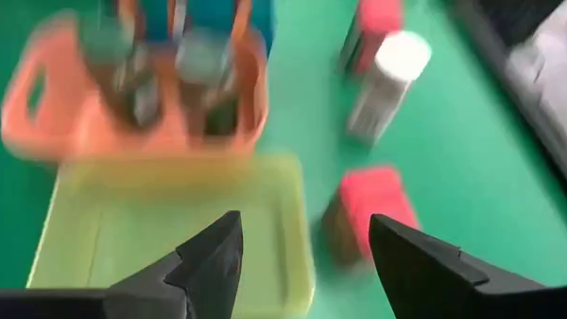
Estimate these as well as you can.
### Gripper-frame vertical error to the white-lidded jar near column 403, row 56?
5.7 cm up

### For alignment with the white-lidded jar, would you move the gripper left or right?
right

### In which lateral direction, left or right, does the pink tray near column 71, row 131 sit relative to the gripper?
left

### How far does the TCP still need to travel forward to reach the level of the white-lidded jar?
20.4 cm

### Distance of the pink tray near column 71, row 131 from the lens?
31.4 cm

